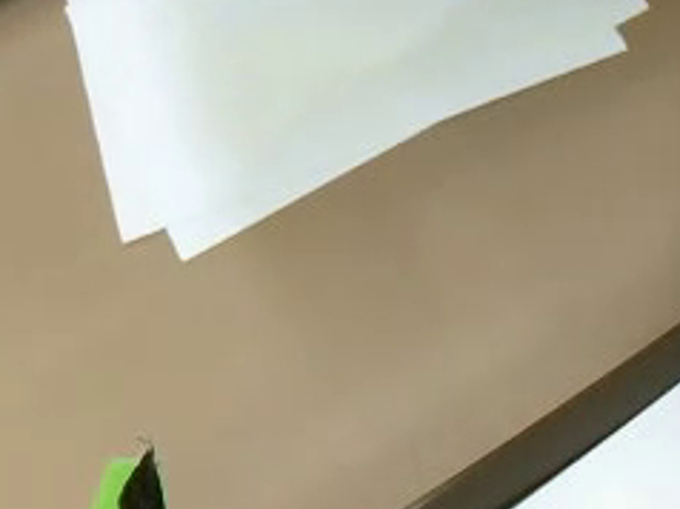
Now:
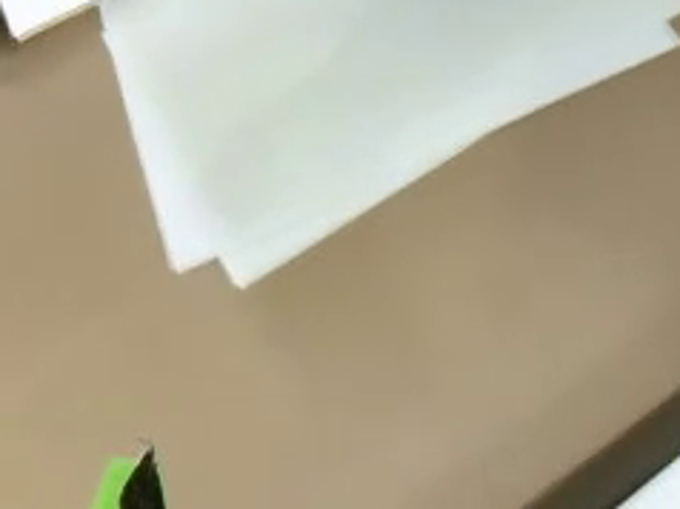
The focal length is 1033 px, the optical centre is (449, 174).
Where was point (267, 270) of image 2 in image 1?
[210, 244]
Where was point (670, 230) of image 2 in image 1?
[603, 225]
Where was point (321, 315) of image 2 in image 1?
[261, 290]
